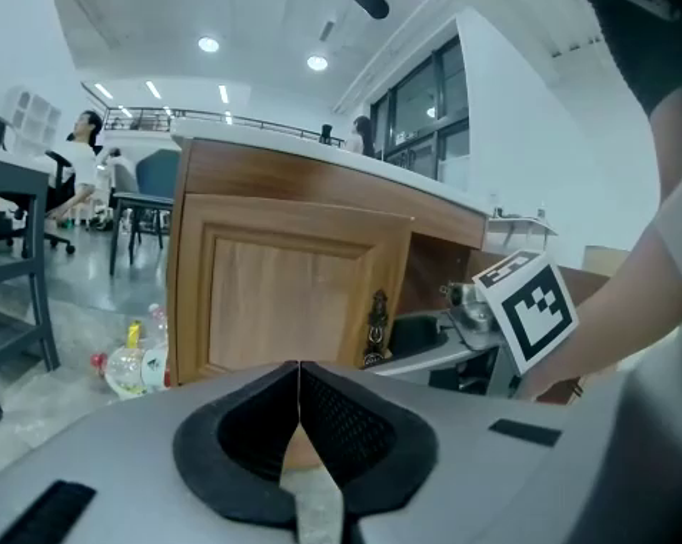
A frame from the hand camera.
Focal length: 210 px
Prompt: Find the distance between the spot at pixel (223, 273) and the camera.
Response: 257 mm

Prompt: Order the spot at pixel (348, 379) and the spot at pixel (278, 79) by distance to the camera: which is closest?
Response: the spot at pixel (348, 379)

Prompt: Say the depth of the spot at pixel (228, 242).
Response: 250 mm

Prompt: Estimate the distance from the camera to the spot at pixel (182, 190).
Response: 206 mm

Prompt: How far into the scene is the spot at pixel (243, 99), counting from the camera?
Response: 4493 mm

Prompt: What's the distance to the spot at pixel (469, 99) from the camera position?
Response: 2350 mm

